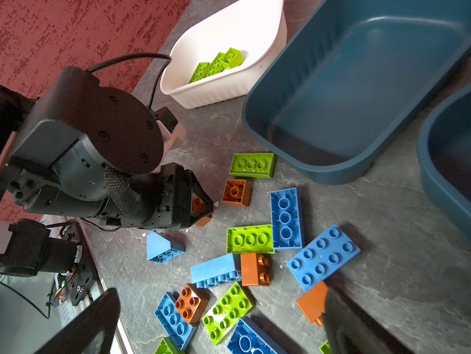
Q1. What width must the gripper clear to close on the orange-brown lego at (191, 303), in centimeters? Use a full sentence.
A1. The orange-brown lego at (191, 303) is approximately 3.7 centimeters in width.

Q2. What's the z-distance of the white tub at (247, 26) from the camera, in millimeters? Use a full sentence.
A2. From where the picture was taken, the white tub at (247, 26) is about 407 millimeters away.

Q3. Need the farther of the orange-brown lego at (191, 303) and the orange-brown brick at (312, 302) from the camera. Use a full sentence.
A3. Ranking the orange-brown lego at (191, 303) and the orange-brown brick at (312, 302) by depth, the farther comes out as the orange-brown lego.

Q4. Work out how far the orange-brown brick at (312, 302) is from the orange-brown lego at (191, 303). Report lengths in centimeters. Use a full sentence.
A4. Taking depth into account, the orange-brown brick at (312, 302) and the orange-brown lego at (191, 303) are 14.4 centimeters apart.

